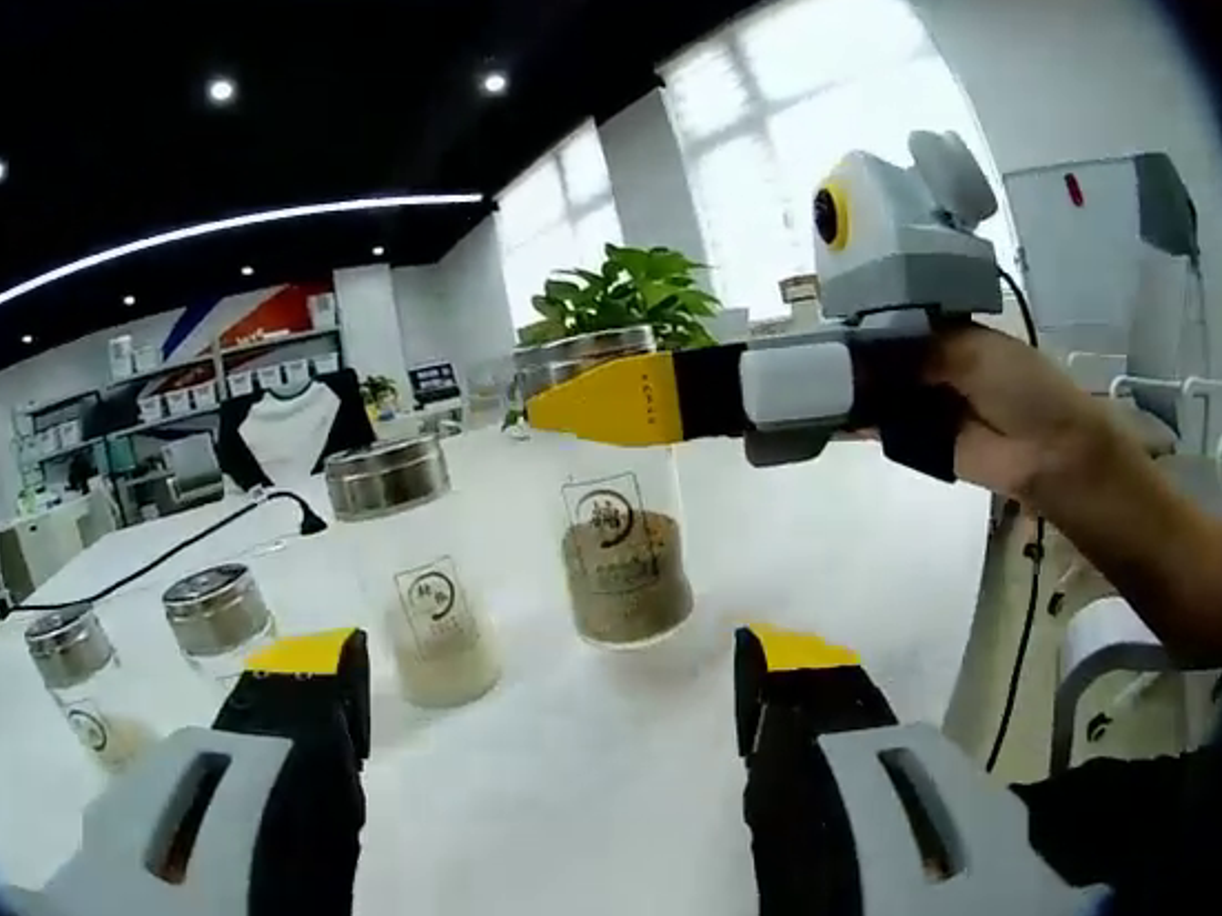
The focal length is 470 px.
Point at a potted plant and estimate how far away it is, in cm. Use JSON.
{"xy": [619, 300], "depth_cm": 81.5}
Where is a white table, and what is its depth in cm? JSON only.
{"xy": [564, 788], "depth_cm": 13.0}
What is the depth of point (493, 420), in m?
2.598
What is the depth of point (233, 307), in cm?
430.7
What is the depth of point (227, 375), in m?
4.047
